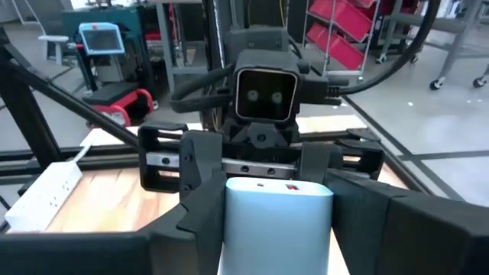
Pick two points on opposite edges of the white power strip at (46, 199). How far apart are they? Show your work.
Physical size ≈ 6.1 cm
Endpoints: (31, 185), (58, 209)
Size in pixels = √((58 - 31)² + (209 - 185)²) = 36 px
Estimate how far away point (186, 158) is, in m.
0.174
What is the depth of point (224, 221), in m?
0.088
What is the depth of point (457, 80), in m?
2.884
